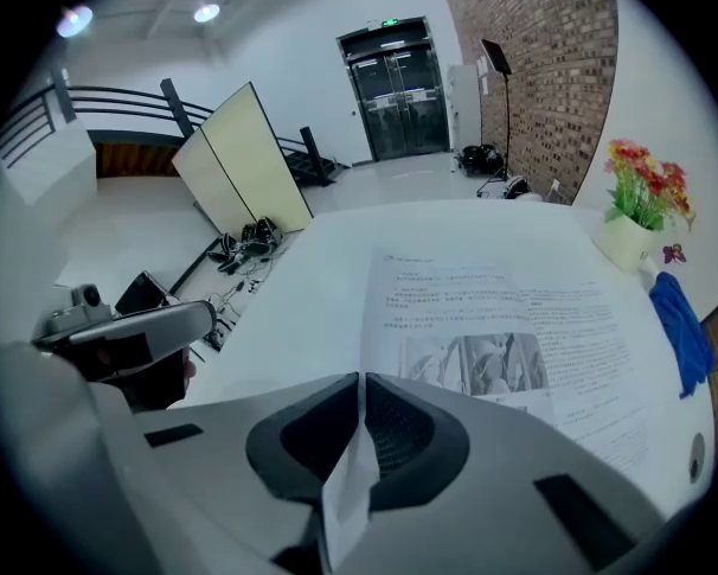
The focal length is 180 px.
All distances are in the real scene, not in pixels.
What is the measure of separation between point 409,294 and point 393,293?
0.019 m

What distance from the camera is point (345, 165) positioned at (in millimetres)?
4259

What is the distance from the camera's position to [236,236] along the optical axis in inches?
98.37

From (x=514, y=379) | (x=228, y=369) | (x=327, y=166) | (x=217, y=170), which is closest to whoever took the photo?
(x=514, y=379)

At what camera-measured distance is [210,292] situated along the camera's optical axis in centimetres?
204.7

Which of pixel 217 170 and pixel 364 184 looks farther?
pixel 364 184

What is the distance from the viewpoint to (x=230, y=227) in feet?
7.783

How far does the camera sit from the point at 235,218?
2.247 meters

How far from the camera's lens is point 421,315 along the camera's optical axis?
0.187 m

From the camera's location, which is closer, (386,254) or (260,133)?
(386,254)

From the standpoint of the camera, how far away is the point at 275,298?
0.282 metres

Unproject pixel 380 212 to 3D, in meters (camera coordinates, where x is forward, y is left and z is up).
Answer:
(0.370, -0.047, 0.163)

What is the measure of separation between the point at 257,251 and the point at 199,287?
1375 millimetres

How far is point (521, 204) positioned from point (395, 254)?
11.82 inches

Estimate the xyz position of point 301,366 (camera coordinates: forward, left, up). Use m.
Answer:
(0.190, 0.066, -0.091)

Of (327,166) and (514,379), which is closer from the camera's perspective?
(514,379)

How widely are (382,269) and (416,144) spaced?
4.943 metres

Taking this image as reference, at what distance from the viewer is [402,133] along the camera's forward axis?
3408 millimetres

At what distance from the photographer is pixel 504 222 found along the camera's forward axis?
24.4cm

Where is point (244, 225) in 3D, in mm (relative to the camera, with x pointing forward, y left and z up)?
(2254, 1650, 885)

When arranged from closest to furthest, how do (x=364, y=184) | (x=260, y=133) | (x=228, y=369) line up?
(x=228, y=369), (x=260, y=133), (x=364, y=184)

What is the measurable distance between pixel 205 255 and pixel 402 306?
4.538 metres

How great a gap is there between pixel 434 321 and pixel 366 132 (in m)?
5.070
